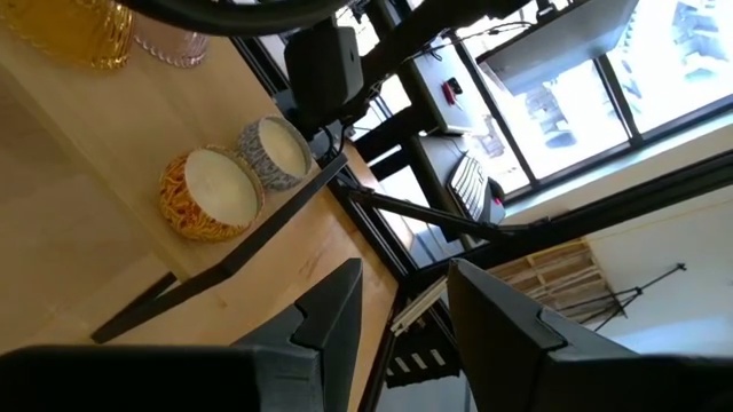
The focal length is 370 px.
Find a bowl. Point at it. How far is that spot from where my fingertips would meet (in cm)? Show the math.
Where the fingertips would meet: at (404, 274), depth ≈ 11.0 cm
Bowl: at (212, 198), depth ≈ 22.4 cm
Ahead = object depth - fingertip depth = 22.4 - 11.0 = 11.4 cm
Right of the fingertips ≈ -10.6 cm
Down from the fingertips ≈ -2.6 cm
Straight-line distance = √(ahead² + right² + down²) = √(11.4² + (-10.6)² + (-2.6)²) = 15.8 cm
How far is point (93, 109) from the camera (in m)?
0.220
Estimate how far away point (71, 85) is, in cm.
21.6
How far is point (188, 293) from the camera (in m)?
0.229
